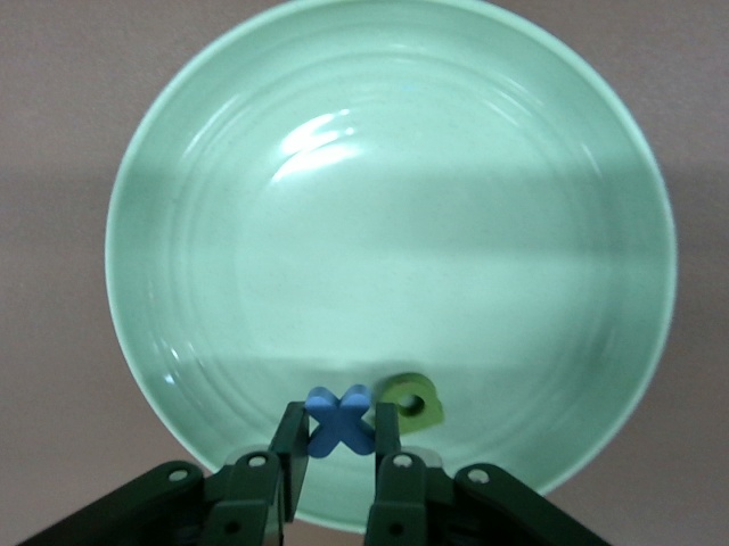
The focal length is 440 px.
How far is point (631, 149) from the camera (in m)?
0.137
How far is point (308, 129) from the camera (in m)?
0.163
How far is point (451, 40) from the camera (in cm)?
14.1
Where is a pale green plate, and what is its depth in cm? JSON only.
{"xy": [373, 190], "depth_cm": 16.7}
